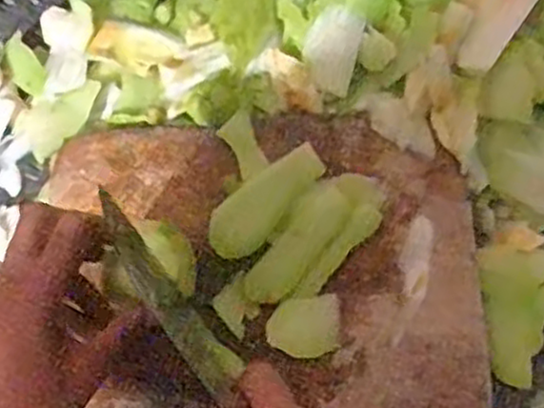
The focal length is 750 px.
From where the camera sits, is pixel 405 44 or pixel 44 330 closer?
pixel 44 330

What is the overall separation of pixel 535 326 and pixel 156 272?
0.912ft

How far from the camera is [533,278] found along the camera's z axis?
0.53 meters

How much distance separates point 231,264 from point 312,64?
0.15 m

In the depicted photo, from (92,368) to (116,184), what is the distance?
17.3cm

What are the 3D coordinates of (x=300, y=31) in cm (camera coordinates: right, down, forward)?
(2.0, -12.2, 53.2)

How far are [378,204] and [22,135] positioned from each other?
0.876 ft

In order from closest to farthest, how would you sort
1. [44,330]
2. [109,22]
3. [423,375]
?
[44,330], [423,375], [109,22]

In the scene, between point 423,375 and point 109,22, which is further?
point 109,22

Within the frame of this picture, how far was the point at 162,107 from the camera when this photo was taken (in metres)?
0.55

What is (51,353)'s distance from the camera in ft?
1.25

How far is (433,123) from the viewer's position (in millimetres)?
518

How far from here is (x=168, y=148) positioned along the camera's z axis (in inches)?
21.12

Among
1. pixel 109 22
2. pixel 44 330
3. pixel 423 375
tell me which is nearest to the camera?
pixel 44 330

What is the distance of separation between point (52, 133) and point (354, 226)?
9.10 inches

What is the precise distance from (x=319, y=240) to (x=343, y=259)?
2.1 cm

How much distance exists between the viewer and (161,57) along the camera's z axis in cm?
56.0

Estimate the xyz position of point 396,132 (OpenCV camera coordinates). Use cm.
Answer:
(8.8, -5.0, 52.9)

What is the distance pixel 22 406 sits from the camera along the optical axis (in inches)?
14.56

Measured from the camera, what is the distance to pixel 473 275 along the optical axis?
20.15 inches

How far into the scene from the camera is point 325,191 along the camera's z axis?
0.51 meters

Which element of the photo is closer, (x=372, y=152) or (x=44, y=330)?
(x=44, y=330)

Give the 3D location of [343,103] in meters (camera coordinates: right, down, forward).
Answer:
(0.051, -0.072, 0.536)
